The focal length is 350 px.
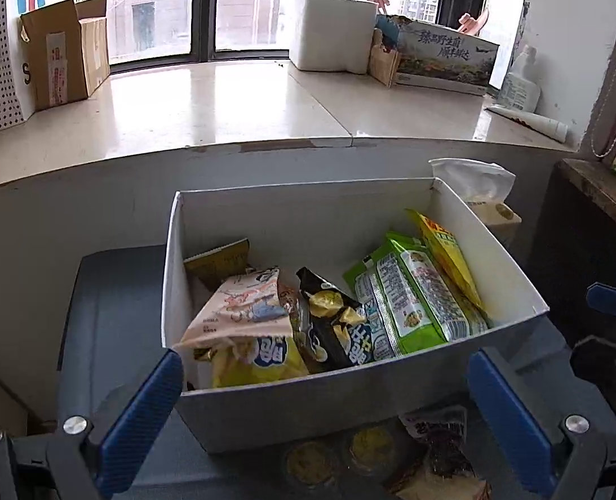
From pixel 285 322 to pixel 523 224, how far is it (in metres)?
0.674

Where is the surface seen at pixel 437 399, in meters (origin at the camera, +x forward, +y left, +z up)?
(0.284, -0.118, -0.139)

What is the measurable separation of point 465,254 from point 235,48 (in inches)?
31.26

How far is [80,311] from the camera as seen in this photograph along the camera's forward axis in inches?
13.28

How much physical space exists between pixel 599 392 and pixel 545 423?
394 mm

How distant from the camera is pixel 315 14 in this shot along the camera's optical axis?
0.606 meters

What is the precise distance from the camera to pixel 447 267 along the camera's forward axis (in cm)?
31.8

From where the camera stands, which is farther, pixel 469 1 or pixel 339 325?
pixel 469 1

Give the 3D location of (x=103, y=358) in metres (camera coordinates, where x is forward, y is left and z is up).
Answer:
(0.298, 0.210, -0.110)

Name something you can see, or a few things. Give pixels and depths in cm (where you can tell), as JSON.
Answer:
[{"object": "pale window ledge", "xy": [199, 108]}, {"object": "white box", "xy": [335, 401], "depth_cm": 21.3}, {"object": "pink packet", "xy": [244, 306], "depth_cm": 22.5}]

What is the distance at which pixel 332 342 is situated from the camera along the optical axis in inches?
9.92

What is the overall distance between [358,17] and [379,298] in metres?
0.625

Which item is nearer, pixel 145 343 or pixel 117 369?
pixel 117 369

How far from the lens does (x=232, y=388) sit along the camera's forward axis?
17.3cm

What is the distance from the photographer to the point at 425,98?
63.6 centimetres

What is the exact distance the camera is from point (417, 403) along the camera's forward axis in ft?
0.887

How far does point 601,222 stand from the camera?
2.568ft

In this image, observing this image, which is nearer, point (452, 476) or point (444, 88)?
point (452, 476)
